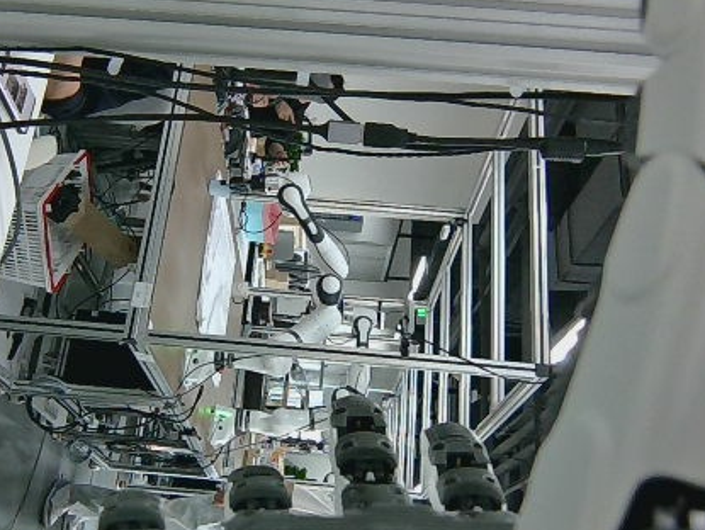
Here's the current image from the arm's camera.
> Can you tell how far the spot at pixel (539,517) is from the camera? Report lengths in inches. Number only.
3.6
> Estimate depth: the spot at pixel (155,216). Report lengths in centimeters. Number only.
235.7
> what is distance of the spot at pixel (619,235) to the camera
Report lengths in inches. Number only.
3.8
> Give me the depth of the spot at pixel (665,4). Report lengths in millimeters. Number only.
109
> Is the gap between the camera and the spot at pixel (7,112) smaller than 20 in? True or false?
false
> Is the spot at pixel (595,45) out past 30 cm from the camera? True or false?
true
